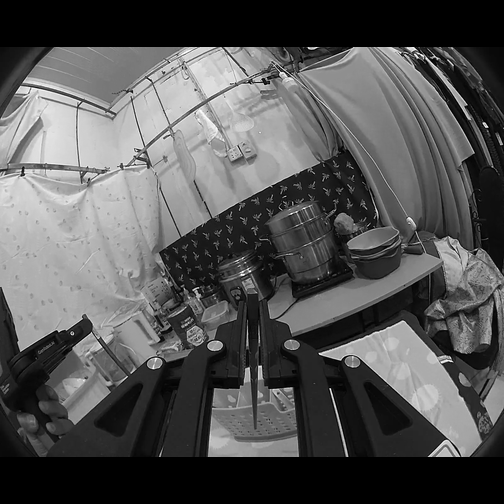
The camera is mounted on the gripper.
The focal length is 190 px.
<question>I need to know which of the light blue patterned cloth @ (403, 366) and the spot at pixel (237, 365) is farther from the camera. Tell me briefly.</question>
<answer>The light blue patterned cloth @ (403, 366) is deeper.</answer>
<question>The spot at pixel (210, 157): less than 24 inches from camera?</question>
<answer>no</answer>
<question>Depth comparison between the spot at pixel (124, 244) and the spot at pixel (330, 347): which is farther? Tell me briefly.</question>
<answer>The farther one is the spot at pixel (124, 244).</answer>
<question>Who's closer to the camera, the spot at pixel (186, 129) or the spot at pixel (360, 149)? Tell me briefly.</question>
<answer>Looks like the spot at pixel (360, 149).</answer>
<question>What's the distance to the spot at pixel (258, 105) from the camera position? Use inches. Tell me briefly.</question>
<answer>Its depth is about 41.8 inches.</answer>
